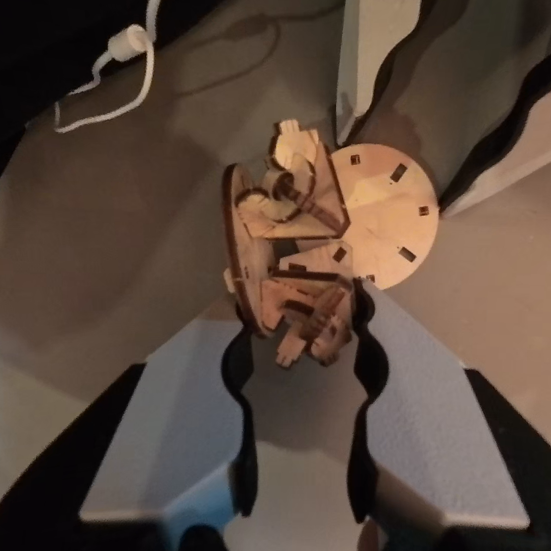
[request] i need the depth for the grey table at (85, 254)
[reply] Around 7.3 in.
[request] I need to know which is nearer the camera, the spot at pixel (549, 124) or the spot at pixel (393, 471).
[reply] Going with the spot at pixel (393, 471).
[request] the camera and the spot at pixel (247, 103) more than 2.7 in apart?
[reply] Yes.
